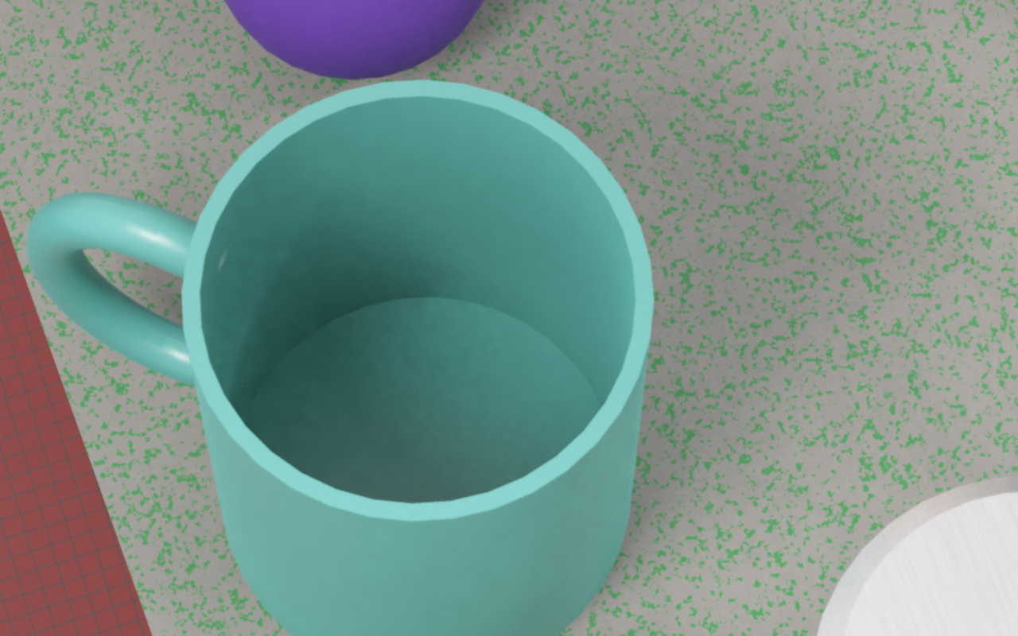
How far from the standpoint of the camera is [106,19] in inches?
30.38

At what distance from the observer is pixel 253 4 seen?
2.401 ft

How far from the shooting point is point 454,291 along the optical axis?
74.3 cm

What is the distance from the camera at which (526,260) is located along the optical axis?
2.343 ft

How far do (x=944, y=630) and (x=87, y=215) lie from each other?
0.165 meters

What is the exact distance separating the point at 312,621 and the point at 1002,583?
0.479 feet

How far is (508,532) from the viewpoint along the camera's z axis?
0.647 meters

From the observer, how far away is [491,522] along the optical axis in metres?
0.637

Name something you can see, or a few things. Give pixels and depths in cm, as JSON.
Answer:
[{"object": "mug", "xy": [396, 357], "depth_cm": 74.2}]

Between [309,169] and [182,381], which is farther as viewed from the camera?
[182,381]

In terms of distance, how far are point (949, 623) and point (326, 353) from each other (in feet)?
0.561

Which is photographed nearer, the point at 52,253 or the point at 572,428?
the point at 52,253

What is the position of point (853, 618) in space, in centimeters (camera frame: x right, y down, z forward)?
(5.5, 4.8, 61.5)

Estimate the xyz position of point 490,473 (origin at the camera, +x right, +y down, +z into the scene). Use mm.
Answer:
(-4, 30, 734)

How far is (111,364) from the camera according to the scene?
74.6cm

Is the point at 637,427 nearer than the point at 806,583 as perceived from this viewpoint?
Yes

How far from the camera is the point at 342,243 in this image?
0.711 metres

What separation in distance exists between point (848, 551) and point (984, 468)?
3.2 centimetres
